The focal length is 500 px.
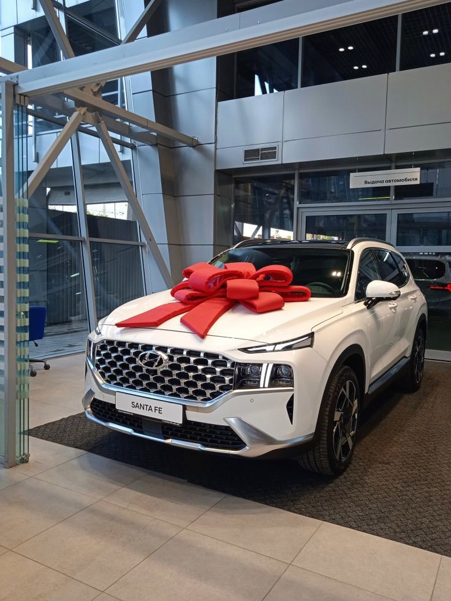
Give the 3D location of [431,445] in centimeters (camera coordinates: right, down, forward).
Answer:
(152, 107, 367)

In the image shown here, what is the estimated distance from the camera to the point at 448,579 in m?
2.11

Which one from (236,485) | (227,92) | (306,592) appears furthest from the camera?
(227,92)

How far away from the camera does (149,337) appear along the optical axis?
9.21ft

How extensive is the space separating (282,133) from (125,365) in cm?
590

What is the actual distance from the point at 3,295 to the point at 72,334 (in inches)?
184

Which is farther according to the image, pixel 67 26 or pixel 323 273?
pixel 67 26

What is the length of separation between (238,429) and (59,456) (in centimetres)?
154

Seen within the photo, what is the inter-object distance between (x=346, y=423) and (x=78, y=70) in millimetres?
2686

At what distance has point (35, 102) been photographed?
21.2ft

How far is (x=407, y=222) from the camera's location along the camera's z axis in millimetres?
7238

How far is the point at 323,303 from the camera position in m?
3.16

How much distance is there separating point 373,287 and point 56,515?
2.39 meters

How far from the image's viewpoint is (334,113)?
732 centimetres

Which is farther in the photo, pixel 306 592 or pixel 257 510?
pixel 257 510

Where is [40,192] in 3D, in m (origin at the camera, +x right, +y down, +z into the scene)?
(-2.61, -1.52, 7.00)

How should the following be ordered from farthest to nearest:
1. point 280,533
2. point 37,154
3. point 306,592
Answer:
1. point 37,154
2. point 280,533
3. point 306,592

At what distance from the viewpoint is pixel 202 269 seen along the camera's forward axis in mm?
3340

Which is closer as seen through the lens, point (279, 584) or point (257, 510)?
point (279, 584)

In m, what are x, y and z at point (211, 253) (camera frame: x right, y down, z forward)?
(-0.24, -0.81, 8.55)

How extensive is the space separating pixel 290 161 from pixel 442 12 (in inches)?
113

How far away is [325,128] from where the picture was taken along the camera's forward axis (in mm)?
7352

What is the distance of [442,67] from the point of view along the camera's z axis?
21.3ft
